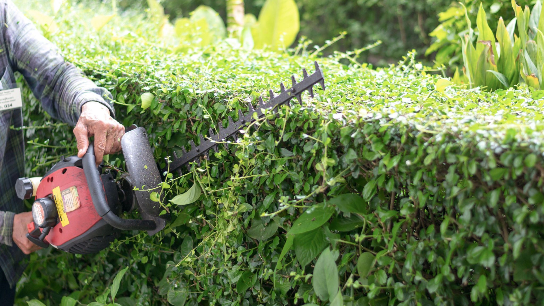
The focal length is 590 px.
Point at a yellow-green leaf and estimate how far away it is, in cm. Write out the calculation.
Position in the image: (505, 53)
Endpoints: (500, 17), (508, 86)
Size in pixels = √((508 − 500)² + (86 − 17)²) = 69 px
Physical size ≈ 19.2 cm
Distance from the camera = focal length × physical size ÷ size in pixels = 590 × 19.2 ÷ 69 = 164.2 cm
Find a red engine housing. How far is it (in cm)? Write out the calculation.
Position in the image: (81, 217)
Endpoints: (62, 158), (89, 252)
Size in pixels = √((89 − 62)² + (252 − 158)²) = 98 px
Physical size ≈ 23.1 cm
Distance from the camera = focal length × physical size ÷ size in pixels = 590 × 23.1 ÷ 98 = 139.1 cm
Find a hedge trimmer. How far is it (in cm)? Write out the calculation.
Position in the image: (102, 199)
Endpoints: (28, 232), (324, 82)
Size in pixels = √((324 − 28)² + (232 − 82)²) = 332 px
Physical size ≈ 78.0 cm
Distance from the camera = focal length × physical size ÷ size in pixels = 590 × 78.0 ÷ 332 = 138.6 cm
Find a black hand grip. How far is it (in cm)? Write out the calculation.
Position in the image: (102, 198)
Endpoints: (83, 160), (130, 229)
Size in pixels = √((130 − 83)² + (229 − 160)²) = 83 px
Physical size ≈ 18.8 cm
Distance from the camera = focal length × physical size ÷ size in pixels = 590 × 18.8 ÷ 83 = 133.6 cm
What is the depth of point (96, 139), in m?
1.427
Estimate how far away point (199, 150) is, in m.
1.372
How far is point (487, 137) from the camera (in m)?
1.025
